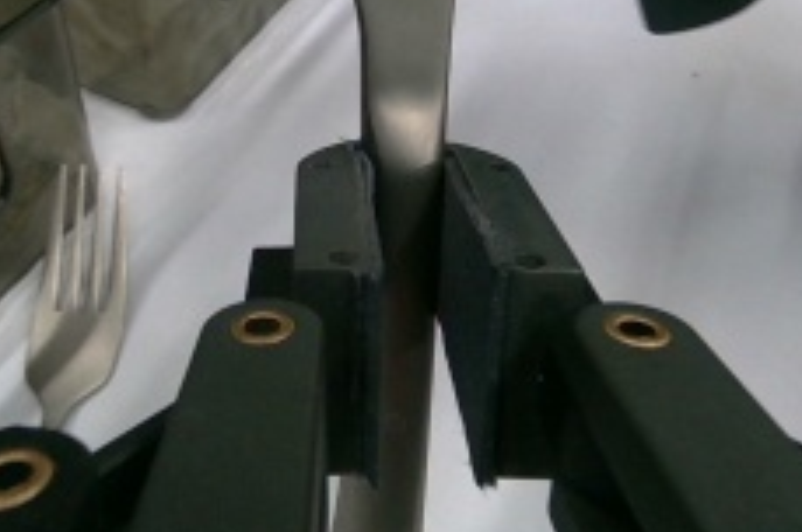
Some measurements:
How wide does the fork measure? In cm, please.
Answer: Roughly 2 centimeters.
Which is the more distant of the table knife and the fork?
Answer: The fork.
